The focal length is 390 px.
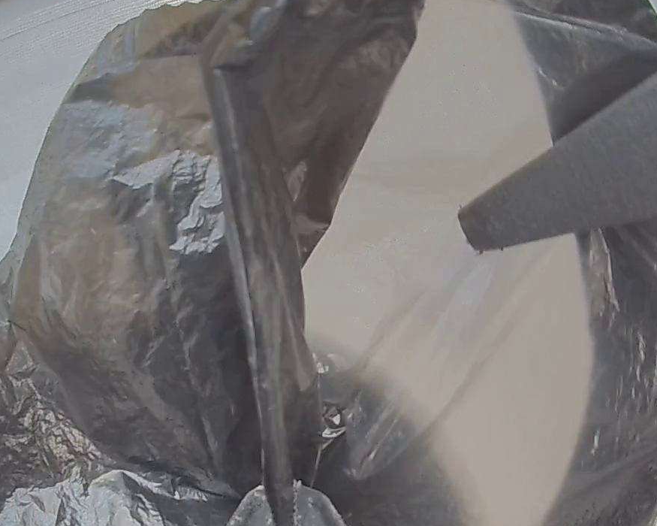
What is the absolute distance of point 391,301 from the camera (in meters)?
0.416

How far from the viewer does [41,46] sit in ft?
1.282

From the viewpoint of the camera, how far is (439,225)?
1.556 feet

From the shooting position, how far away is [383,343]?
15.62 inches

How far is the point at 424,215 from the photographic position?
47.2cm

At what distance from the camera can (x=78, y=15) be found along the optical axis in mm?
423

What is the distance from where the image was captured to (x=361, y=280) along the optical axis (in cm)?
41.3

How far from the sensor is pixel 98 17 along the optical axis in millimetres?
431

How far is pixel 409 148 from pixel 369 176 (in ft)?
0.271

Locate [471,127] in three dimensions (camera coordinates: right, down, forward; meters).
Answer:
(0.212, -0.199, 0.557)

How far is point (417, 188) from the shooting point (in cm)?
48.2

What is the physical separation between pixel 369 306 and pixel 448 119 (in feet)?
1.038

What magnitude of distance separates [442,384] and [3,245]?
1.546ft

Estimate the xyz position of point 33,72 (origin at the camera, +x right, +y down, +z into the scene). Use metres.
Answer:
(-0.353, -0.245, 0.376)

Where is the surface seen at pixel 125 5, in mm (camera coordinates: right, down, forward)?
(-273, -370, 452)
